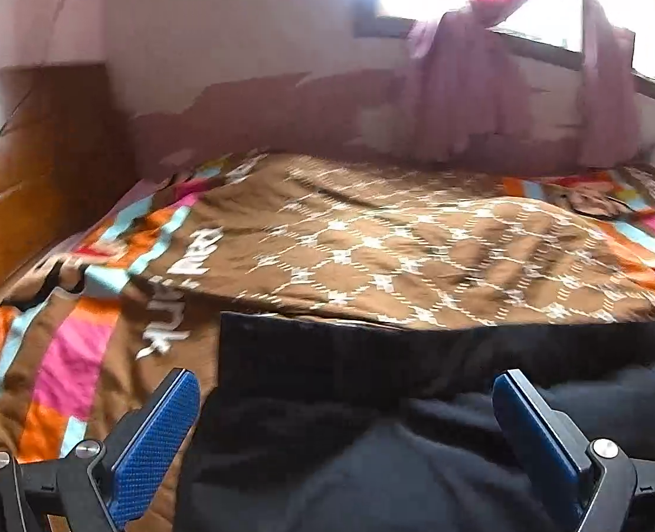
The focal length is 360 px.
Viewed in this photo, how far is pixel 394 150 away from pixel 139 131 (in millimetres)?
942

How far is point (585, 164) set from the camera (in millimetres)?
1109

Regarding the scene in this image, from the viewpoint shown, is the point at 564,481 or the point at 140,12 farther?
the point at 140,12

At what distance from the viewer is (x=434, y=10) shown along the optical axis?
962 mm

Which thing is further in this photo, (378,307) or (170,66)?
(170,66)

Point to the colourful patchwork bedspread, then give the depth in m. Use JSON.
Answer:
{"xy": [75, 361], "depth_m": 0.385}

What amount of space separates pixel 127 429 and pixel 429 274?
0.489 meters

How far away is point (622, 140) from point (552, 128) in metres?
0.330

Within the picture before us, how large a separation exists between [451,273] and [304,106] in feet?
2.842

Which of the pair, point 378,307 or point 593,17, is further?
point 593,17

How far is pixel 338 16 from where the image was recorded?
99.4 centimetres

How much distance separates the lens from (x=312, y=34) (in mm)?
1025

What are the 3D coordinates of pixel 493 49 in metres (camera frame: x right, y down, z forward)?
(0.553, -0.745, 0.978)

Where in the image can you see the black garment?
(412,479)

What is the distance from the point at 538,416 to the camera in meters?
0.082

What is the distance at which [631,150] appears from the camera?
1035mm

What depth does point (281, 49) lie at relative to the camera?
3.440 ft

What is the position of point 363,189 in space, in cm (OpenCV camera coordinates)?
(9.0, -19.3, 89.1)

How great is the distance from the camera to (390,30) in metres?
1.008
